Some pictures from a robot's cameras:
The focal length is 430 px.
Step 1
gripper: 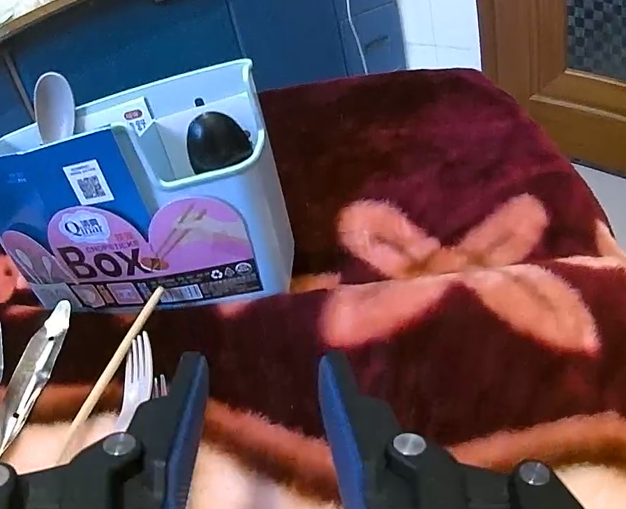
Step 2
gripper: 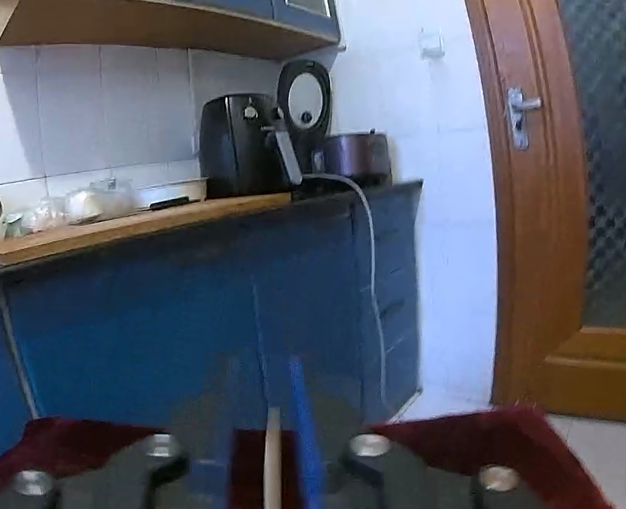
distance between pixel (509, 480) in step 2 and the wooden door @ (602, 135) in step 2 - 127 cm.
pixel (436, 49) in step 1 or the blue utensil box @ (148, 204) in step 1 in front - The blue utensil box @ (148, 204) in step 1.
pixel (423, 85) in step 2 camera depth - 130 cm.
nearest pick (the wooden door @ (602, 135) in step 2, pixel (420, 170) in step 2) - The wooden door @ (602, 135) in step 2.
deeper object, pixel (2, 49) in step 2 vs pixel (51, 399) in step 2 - Pixel (2, 49) in step 2.
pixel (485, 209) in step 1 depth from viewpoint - 26 cm.
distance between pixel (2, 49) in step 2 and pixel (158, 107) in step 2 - 51 cm.
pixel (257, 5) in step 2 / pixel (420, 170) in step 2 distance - 73 cm.
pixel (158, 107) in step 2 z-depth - 118 cm.
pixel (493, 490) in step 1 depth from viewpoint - 7 cm.
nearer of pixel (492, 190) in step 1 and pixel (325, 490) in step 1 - Pixel (325, 490) in step 1.
